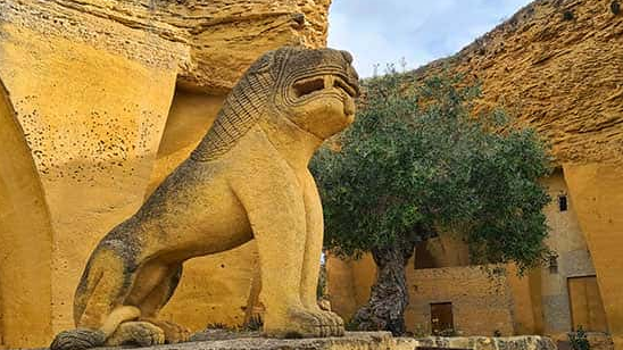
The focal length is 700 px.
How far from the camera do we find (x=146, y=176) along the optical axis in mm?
8999

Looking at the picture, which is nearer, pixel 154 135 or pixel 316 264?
pixel 316 264

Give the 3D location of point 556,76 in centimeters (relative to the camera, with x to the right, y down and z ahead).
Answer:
(583, -234, 1647)

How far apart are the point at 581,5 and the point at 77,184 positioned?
1227 centimetres

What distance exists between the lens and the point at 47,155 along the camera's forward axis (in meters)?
8.09

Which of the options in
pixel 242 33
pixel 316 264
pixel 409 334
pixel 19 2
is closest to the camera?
pixel 316 264

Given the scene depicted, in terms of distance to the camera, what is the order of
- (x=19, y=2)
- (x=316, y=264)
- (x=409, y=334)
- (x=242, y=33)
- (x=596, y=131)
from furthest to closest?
(x=596, y=131) → (x=409, y=334) → (x=242, y=33) → (x=19, y=2) → (x=316, y=264)

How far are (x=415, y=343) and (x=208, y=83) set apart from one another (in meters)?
5.96

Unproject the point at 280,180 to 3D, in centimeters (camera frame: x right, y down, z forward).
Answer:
(-18, 3, 400)

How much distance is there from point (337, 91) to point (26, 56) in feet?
17.9

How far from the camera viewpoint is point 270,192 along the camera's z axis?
13.1ft

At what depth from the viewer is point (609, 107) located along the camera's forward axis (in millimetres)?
15489

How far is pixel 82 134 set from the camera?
8.45 m

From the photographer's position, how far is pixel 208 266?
9631 millimetres

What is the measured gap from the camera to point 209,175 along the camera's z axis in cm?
416

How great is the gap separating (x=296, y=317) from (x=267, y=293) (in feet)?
0.81

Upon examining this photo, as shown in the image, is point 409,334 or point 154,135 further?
point 409,334

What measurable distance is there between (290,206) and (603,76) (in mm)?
13497

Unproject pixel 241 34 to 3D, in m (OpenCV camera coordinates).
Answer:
(-0.98, -1.97, 9.78)

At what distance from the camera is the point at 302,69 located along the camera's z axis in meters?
4.15

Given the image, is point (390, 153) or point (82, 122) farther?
point (390, 153)

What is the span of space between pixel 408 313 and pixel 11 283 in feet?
39.8

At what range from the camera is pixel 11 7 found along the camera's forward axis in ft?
27.0
